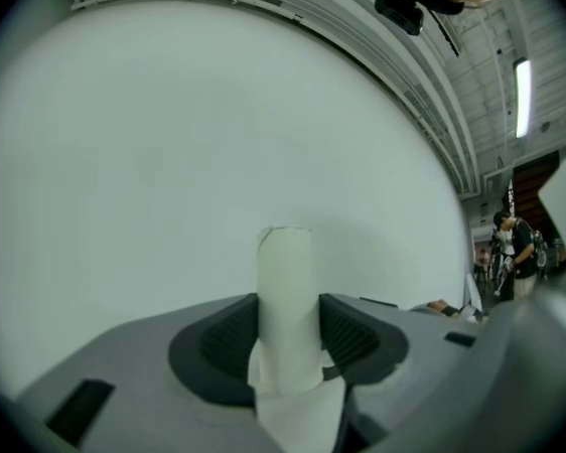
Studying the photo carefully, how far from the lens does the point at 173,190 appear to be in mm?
183

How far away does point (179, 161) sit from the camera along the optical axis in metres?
0.19

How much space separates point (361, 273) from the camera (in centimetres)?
29.2

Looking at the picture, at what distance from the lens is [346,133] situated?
0.36 m

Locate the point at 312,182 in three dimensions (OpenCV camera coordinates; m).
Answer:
(0.056, -0.083, 0.278)

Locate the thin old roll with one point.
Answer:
(289, 285)

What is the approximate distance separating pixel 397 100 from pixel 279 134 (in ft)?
5.38

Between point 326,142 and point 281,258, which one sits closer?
point 281,258

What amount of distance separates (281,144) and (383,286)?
396mm

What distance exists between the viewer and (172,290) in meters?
0.16

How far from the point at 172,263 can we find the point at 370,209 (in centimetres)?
40.1

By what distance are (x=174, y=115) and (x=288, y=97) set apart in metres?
0.26

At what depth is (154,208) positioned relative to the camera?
169 millimetres

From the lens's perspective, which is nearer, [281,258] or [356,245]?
[281,258]

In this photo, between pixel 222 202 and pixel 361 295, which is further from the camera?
pixel 361 295

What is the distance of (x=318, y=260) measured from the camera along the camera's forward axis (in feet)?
0.84

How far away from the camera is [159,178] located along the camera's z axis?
0.578 ft

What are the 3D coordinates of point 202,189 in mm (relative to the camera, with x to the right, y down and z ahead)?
(-114, -51, 199)
